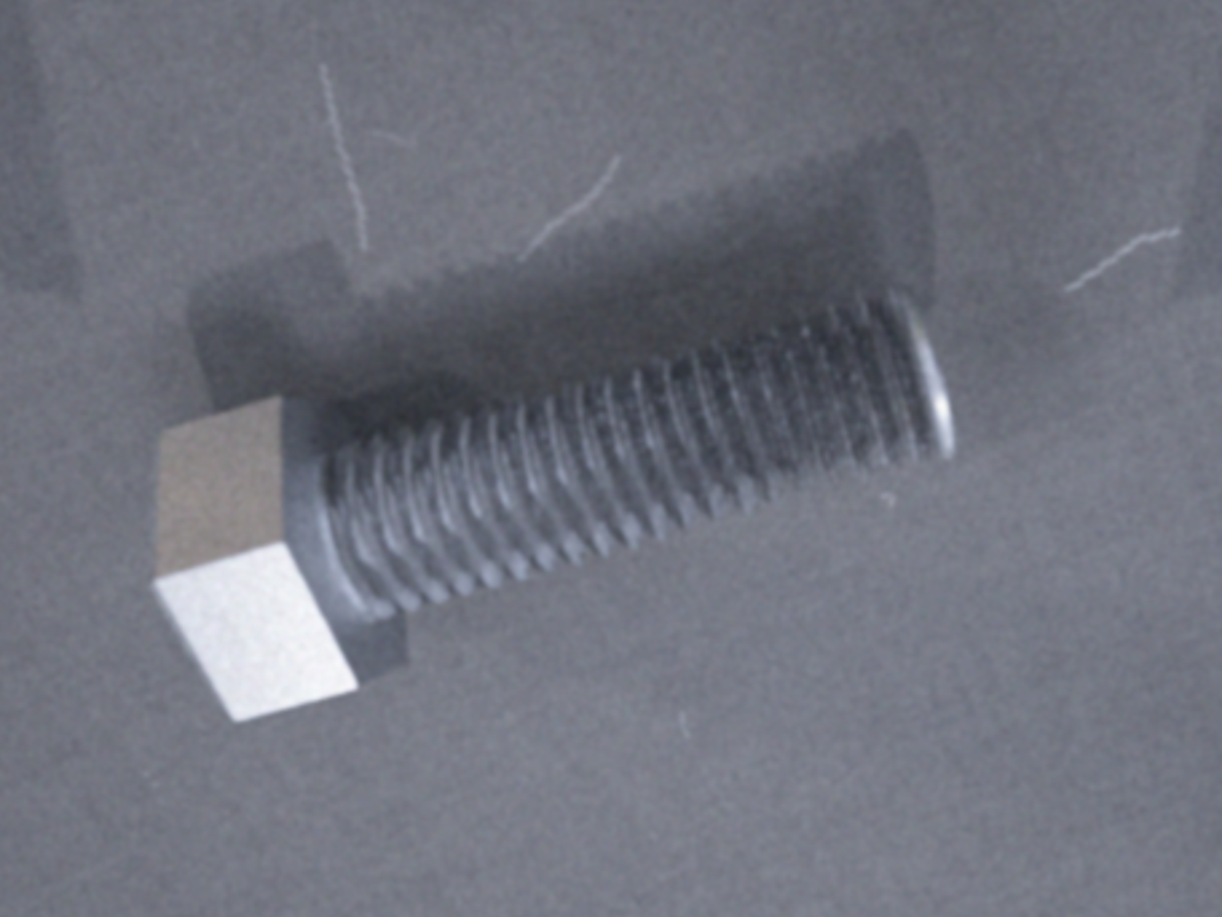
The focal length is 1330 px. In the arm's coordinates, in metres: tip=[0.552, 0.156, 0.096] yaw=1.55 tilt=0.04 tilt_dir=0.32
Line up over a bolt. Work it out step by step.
Bolt: pixel (499, 492)
Going straight down, the gripper lands at: (617, 498)
Gap right in the image ~ -0.009 m
Gap up in the image ~ 0.011 m
Image right, in the arm's axes = (cos(yaw), sin(yaw)) = (cos(1.55), sin(1.55)) = (0.021, 1.000)
Image up, in the arm's axes = (-sin(yaw), cos(yaw)) = (-1.000, 0.021)
Move = gap right * image right + gap up * image up = -0.009 * (0.021, 1.000) + 0.011 * (-1.000, 0.021) = (-0.011, -0.009) m
New position = tip + move = (0.552, 0.156) + (-0.011, -0.009) = (0.541, 0.147) m
Length of the move = sqrt((-0.011)**2 + (-0.009)**2) = 0.014 m
Already lined up (within 0.02 m)? 0.014 < 0.02, so yes
